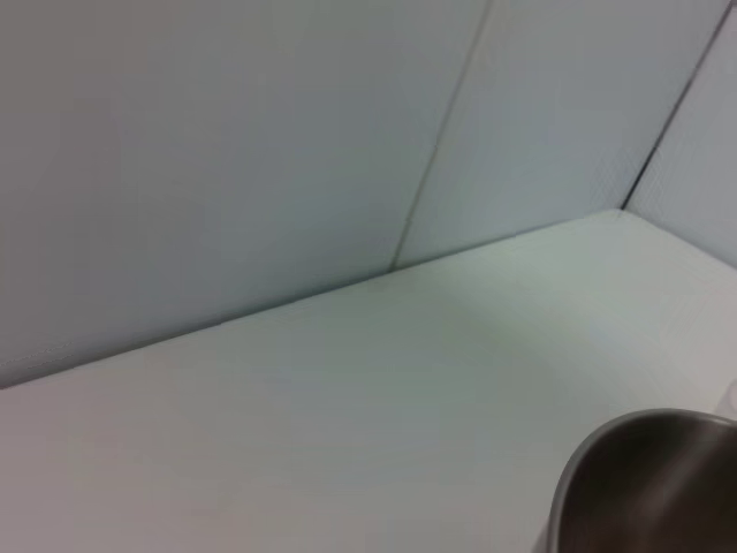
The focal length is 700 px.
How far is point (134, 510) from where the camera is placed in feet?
1.014

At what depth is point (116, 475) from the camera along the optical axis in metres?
0.323

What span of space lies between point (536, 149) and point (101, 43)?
40.7 centimetres

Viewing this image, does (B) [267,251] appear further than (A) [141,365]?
Yes

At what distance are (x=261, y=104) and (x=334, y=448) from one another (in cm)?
18.6

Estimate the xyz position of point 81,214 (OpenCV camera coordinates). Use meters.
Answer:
(-0.132, -0.030, 0.333)

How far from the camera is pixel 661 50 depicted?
66.6cm

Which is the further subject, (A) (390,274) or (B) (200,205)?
(A) (390,274)

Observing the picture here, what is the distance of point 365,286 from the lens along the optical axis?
1.713 feet

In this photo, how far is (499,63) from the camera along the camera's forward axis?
496mm

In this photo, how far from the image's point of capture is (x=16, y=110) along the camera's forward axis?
286 mm

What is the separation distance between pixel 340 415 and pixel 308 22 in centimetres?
21.2

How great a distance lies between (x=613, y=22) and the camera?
0.574 meters

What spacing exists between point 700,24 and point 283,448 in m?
0.603

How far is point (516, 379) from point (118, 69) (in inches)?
12.28

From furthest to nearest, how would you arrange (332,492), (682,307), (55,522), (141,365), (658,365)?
(682,307), (658,365), (141,365), (332,492), (55,522)

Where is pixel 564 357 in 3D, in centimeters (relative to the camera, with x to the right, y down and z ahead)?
(14.9, 5.7, 51.5)

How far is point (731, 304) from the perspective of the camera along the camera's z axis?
2.229 ft

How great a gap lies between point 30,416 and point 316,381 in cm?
15.2

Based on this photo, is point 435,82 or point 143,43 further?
point 435,82

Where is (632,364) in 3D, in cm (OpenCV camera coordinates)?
(20.5, 6.4, 53.3)

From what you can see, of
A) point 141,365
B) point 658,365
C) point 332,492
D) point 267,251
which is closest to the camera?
point 332,492

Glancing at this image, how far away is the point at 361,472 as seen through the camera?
1.193ft
